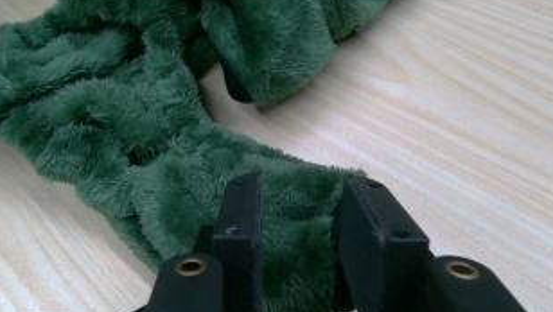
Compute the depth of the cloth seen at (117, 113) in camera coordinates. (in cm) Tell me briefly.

Looks like 13.3 centimetres.

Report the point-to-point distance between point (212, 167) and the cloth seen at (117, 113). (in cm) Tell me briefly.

They're about 3.8 centimetres apart.

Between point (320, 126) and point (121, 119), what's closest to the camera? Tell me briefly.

Point (121, 119) is in front.

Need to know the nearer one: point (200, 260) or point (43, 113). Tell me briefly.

That's point (200, 260).

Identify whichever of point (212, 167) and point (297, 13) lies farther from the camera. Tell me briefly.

It's point (297, 13).

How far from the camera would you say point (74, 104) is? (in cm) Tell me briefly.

The camera is 12.8 centimetres from point (74, 104).

